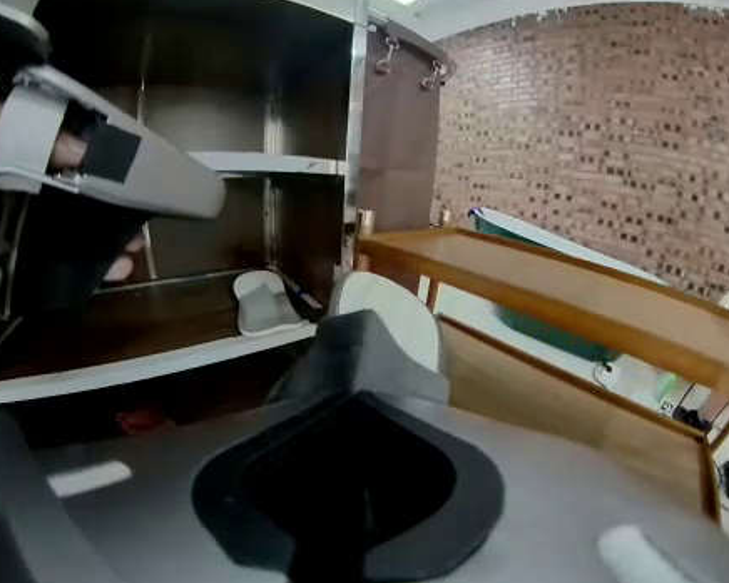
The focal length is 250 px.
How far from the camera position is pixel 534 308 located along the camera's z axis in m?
0.20

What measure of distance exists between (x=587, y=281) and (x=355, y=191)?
1.244 feet

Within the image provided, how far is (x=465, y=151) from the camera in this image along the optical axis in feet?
6.83

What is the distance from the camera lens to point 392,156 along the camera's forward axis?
47.3 centimetres

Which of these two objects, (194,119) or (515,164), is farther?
(515,164)

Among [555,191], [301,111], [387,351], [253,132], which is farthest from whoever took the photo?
[555,191]

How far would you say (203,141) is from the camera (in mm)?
533

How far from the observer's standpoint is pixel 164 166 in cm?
7.6

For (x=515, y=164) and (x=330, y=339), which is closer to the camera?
(x=330, y=339)

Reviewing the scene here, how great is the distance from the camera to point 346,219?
407 millimetres

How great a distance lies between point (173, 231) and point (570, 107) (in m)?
2.50

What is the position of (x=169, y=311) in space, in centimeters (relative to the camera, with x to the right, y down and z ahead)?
(-41.1, 5.0, 45.7)

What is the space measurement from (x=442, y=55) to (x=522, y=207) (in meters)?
1.84

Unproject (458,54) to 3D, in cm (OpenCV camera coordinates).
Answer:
(95.2, -230.1, 178.8)

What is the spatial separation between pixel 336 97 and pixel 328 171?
0.14 m

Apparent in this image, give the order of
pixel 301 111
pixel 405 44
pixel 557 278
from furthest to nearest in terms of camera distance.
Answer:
pixel 301 111
pixel 405 44
pixel 557 278

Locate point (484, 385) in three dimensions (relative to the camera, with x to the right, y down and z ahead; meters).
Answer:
(0.212, 0.169, 0.418)

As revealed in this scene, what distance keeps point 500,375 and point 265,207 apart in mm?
760

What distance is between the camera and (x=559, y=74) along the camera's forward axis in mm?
1245

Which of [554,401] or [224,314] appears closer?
[554,401]

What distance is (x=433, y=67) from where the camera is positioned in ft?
1.35

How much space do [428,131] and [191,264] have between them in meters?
0.72

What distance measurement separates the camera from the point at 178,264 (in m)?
0.62
